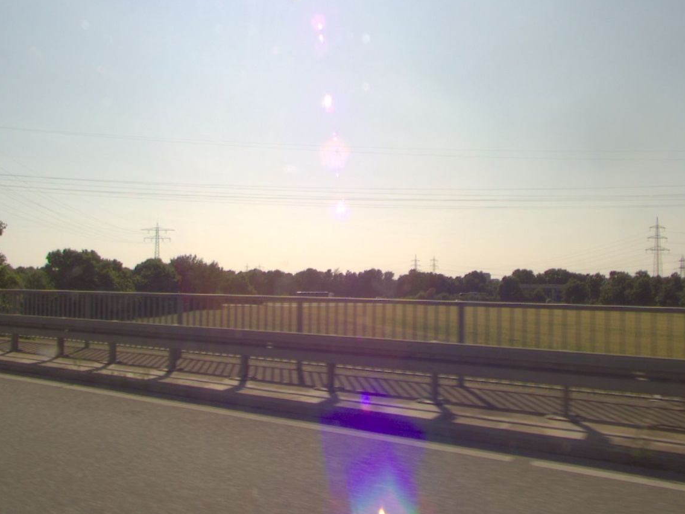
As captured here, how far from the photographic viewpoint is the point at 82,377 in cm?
804

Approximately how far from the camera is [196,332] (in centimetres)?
763

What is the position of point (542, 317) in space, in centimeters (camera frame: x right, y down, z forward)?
(222, 63, 650)

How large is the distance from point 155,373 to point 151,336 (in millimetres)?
492

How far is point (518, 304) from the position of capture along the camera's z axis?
6.80 m

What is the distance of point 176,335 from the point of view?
789 centimetres

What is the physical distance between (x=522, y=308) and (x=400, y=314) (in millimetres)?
1571

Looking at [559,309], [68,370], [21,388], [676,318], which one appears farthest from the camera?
[68,370]

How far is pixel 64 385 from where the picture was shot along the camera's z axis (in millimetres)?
7711

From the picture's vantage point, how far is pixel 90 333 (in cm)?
881

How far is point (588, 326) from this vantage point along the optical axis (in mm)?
6342

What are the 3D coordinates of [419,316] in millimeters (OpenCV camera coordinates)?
(963, 714, 7362)

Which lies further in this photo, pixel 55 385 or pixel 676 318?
pixel 55 385

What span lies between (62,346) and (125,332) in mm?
1957

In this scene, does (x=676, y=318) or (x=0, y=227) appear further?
(x=0, y=227)

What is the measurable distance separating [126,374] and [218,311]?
6.37ft

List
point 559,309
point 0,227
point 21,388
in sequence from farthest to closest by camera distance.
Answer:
point 0,227, point 21,388, point 559,309

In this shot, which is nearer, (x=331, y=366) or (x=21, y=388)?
(x=331, y=366)

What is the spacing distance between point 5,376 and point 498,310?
6833 mm

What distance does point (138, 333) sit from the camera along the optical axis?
834 centimetres

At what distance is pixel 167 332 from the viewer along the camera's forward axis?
7.92 metres

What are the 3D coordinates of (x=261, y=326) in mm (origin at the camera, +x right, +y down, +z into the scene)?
(-1187, 984, 8725)

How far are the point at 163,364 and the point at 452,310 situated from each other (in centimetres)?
444
